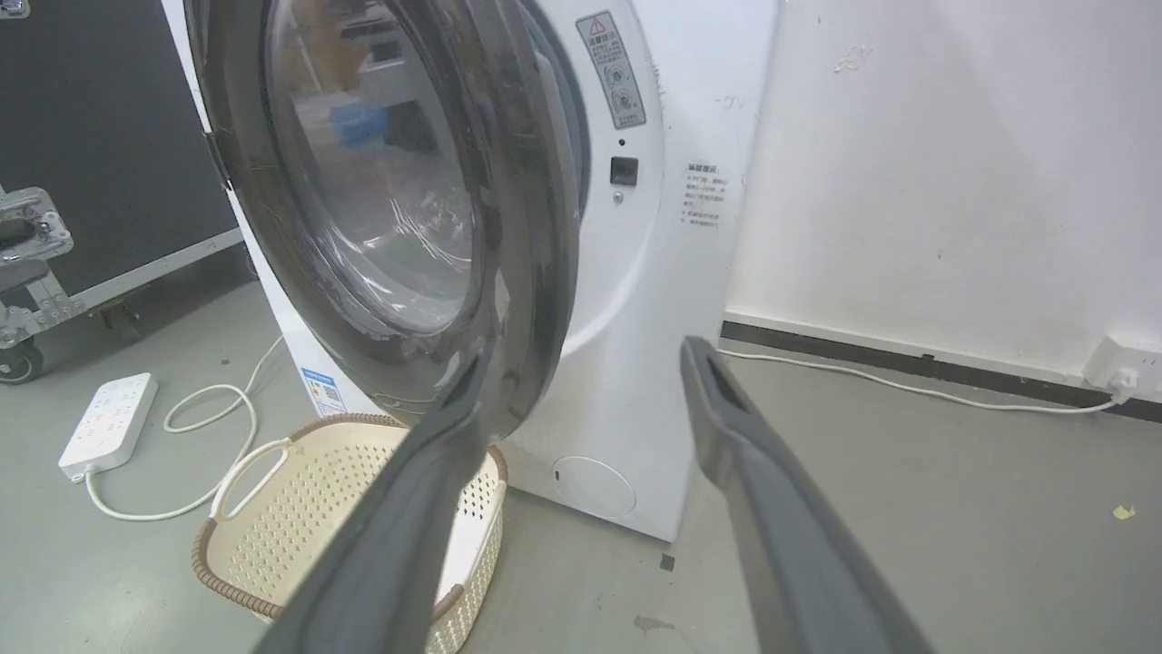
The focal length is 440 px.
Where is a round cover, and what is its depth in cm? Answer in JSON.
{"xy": [595, 486], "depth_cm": 56.2}
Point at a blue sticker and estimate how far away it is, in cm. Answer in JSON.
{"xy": [322, 391], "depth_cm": 70.2}
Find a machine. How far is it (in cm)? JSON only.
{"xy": [654, 300], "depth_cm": 39.1}
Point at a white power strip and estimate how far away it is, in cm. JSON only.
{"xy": [107, 425], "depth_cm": 74.5}
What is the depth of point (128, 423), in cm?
75.1
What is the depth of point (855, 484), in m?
0.671
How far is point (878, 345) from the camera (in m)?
0.860
